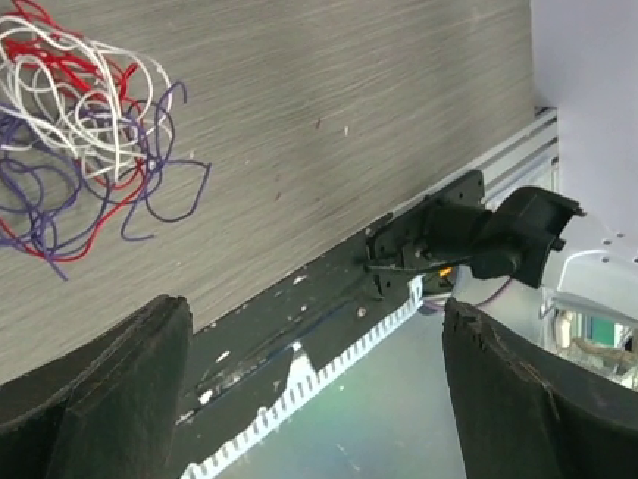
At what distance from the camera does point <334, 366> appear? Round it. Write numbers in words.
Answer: fifty-five centimetres
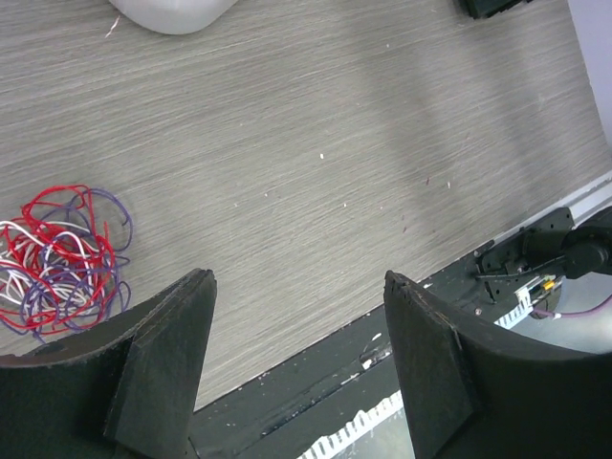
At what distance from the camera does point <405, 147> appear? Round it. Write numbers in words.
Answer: forty-seven centimetres
